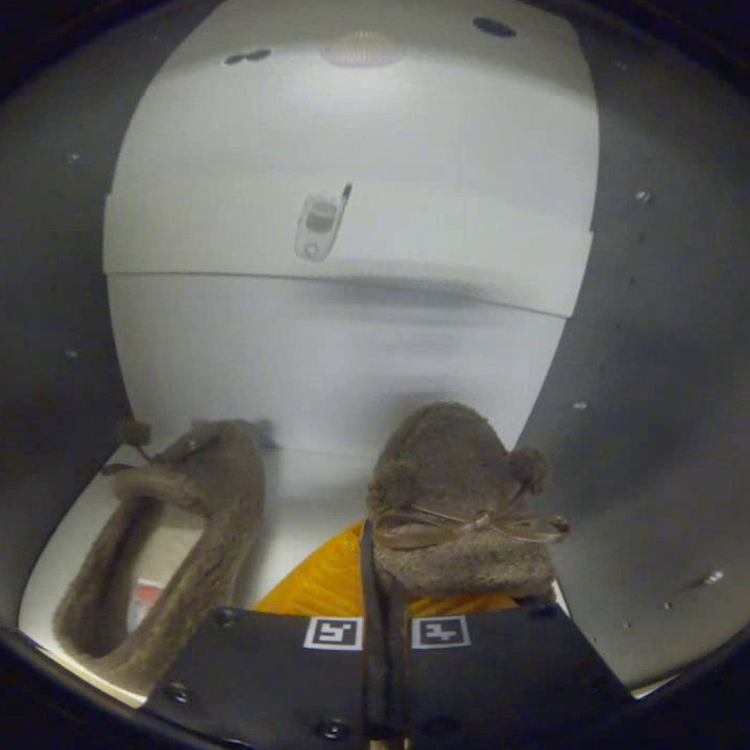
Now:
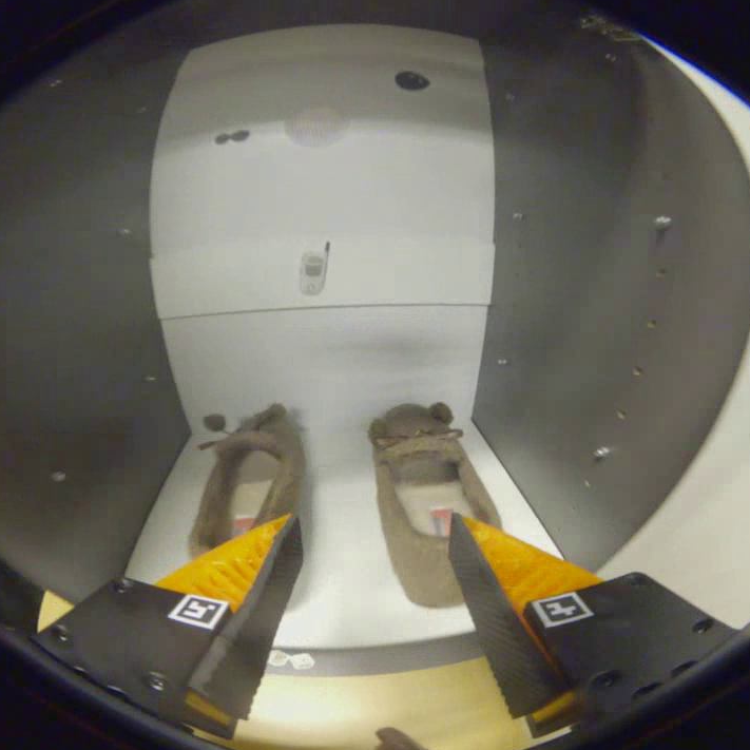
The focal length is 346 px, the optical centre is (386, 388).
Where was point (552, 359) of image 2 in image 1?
[669, 418]
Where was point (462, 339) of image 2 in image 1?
[518, 356]
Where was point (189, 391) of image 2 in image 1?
[134, 376]
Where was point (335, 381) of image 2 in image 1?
[327, 390]
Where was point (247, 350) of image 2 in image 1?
[210, 331]
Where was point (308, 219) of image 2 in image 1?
[326, 153]
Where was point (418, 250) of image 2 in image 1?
[481, 217]
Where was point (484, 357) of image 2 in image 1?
[542, 386]
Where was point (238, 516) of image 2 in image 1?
[147, 576]
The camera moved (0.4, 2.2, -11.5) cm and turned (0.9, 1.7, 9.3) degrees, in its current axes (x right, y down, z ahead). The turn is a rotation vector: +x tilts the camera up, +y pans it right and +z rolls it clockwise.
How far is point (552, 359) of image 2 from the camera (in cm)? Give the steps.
In image 1: (669, 418)
Lens distortion: too large to triangulate
Estimated depth: about 23.8 cm
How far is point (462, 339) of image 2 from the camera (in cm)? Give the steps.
In image 1: (518, 356)
Lens distortion: too large to triangulate
Estimated depth: about 36.1 cm
